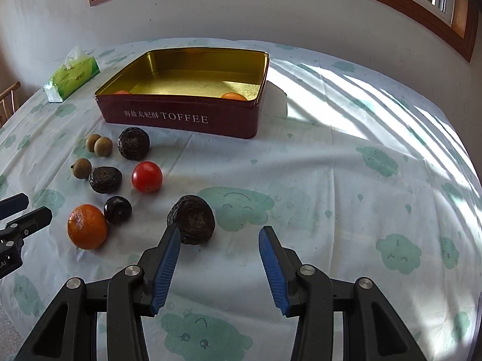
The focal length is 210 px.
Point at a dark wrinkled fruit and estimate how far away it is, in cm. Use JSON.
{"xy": [194, 224], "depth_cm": 15.3}
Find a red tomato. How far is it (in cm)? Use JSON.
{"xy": [147, 177], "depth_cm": 18.3}
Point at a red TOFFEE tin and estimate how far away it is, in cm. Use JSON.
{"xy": [186, 118], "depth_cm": 23.6}
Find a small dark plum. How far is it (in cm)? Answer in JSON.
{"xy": [118, 209], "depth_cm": 16.9}
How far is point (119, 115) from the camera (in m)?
0.260
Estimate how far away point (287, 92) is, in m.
0.304
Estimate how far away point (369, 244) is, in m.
0.151
